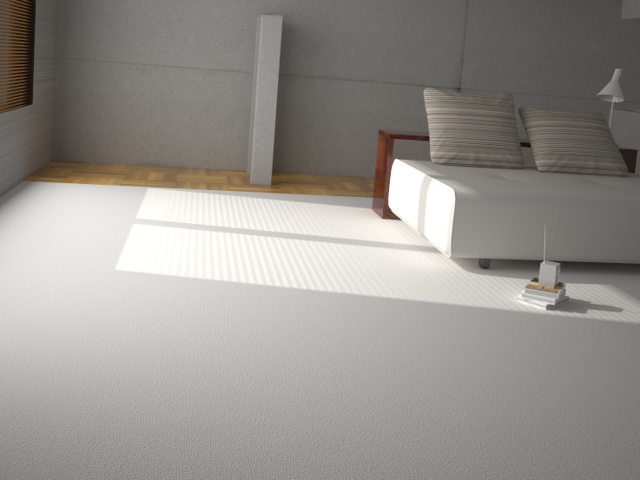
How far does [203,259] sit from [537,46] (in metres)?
5.67

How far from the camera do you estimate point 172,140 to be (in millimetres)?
8355

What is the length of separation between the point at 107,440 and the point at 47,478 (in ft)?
0.85

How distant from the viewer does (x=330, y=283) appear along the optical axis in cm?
443

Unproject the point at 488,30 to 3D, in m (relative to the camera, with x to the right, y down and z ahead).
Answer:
(1.94, -2.40, 8.60)

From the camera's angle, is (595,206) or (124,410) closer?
(124,410)

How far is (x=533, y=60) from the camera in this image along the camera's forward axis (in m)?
8.76

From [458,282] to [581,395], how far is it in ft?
5.17

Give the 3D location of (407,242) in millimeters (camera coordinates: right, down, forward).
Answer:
(640, 17, 5612)

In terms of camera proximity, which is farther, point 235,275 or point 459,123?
point 459,123

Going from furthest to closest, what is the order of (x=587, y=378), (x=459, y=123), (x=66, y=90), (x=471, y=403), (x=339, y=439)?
1. (x=66, y=90)
2. (x=459, y=123)
3. (x=587, y=378)
4. (x=471, y=403)
5. (x=339, y=439)

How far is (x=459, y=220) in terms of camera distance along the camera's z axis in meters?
4.82

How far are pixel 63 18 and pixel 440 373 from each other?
6.31 metres

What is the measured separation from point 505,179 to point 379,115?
10.7 ft

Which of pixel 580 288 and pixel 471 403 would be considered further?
pixel 580 288

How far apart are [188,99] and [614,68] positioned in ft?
16.5

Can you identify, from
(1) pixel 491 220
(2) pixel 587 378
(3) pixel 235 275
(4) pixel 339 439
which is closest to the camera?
(4) pixel 339 439

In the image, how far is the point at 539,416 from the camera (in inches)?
115

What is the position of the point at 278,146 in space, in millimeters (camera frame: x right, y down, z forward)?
(-467, -1049, 8540)

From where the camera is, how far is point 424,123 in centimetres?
873

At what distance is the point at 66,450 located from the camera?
2449mm

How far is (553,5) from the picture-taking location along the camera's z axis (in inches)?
340

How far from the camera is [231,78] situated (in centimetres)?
829
